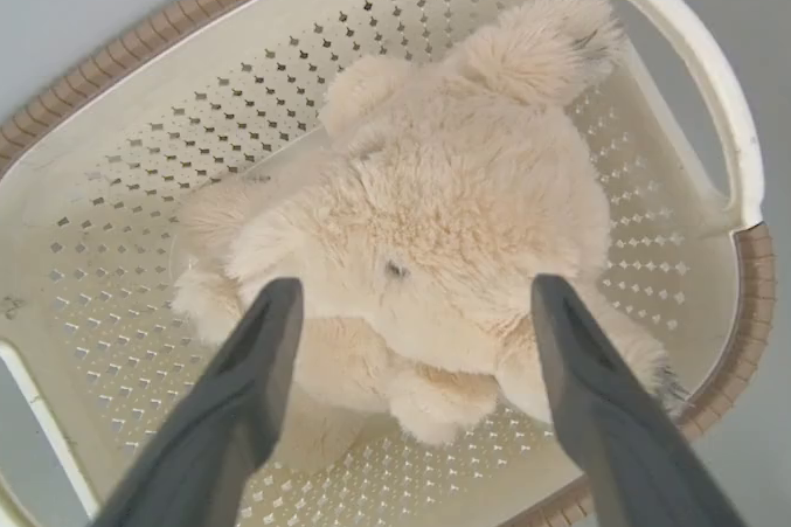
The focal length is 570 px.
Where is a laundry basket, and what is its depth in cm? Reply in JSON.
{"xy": [44, 103], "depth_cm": 21.9}
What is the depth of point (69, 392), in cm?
24.1
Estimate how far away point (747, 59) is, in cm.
36.2
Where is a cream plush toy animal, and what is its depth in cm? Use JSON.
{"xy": [455, 191], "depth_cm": 18.3}
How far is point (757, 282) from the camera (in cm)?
20.8
